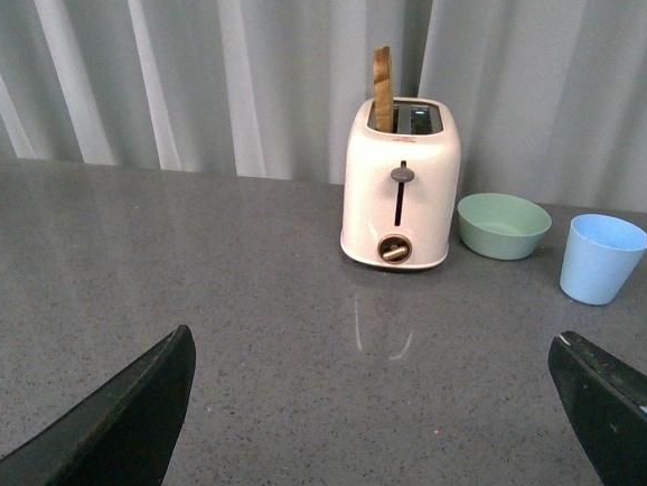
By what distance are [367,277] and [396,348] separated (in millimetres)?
124

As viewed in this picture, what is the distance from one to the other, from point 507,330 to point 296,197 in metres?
0.402

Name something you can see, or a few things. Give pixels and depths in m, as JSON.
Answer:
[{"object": "toaster", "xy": [401, 184], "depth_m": 0.471}, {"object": "blue cup", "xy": [601, 256], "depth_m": 0.461}]

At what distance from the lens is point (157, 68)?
2.318ft

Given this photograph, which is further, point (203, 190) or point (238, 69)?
point (203, 190)

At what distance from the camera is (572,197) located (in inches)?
28.39

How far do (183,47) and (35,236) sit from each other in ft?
1.187

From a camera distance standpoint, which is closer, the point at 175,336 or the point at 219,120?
the point at 175,336

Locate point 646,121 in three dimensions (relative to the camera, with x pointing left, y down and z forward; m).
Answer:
(-0.467, -0.176, 0.637)

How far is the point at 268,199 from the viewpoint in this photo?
2.398 feet

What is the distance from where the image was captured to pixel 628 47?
23.43 inches

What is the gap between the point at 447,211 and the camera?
0.505 meters

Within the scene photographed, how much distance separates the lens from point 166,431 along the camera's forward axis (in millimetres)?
87

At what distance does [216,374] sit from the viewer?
0.407 metres

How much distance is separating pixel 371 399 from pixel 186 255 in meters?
0.318

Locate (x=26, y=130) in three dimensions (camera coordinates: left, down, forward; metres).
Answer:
(0.552, -0.209, 0.832)

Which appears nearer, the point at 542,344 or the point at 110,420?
the point at 110,420

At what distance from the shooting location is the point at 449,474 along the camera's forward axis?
324 millimetres
